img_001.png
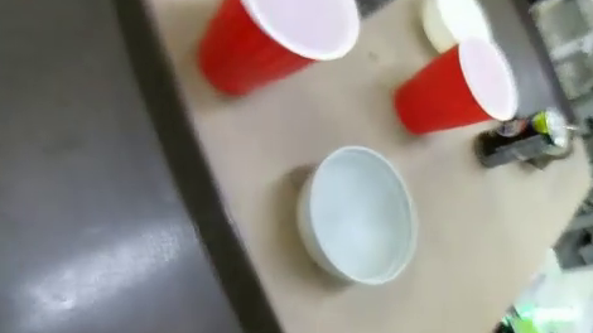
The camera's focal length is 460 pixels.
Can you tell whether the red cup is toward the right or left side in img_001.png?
Right
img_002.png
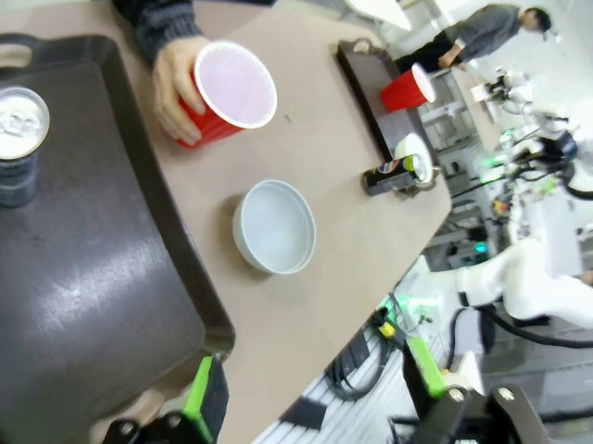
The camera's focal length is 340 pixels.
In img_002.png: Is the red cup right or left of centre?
Right
